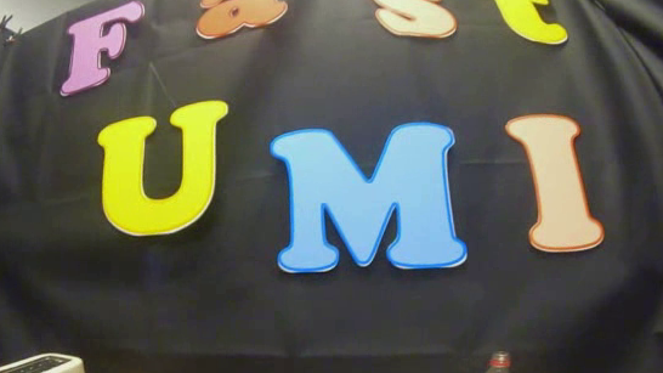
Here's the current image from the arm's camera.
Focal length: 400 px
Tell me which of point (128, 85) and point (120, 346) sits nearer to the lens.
point (120, 346)

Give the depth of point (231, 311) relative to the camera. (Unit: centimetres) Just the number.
70.9

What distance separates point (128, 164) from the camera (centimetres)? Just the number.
81.7

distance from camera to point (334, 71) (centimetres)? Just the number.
83.3

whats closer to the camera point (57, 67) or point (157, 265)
point (157, 265)

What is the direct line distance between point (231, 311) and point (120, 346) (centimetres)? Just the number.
29.5

